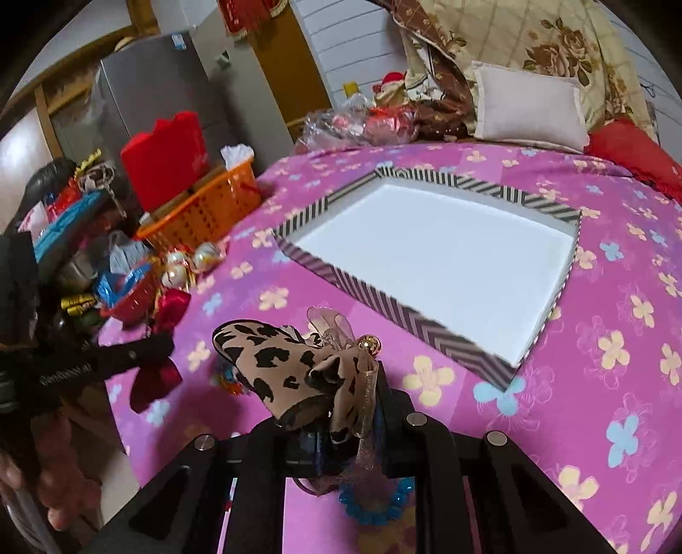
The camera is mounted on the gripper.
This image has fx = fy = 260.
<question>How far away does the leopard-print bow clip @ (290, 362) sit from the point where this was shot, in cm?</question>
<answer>8.1</answer>
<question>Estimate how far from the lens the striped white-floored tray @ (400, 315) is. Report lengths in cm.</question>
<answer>19.6</answer>
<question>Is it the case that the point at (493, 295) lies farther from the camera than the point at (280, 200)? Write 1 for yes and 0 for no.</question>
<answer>0</answer>
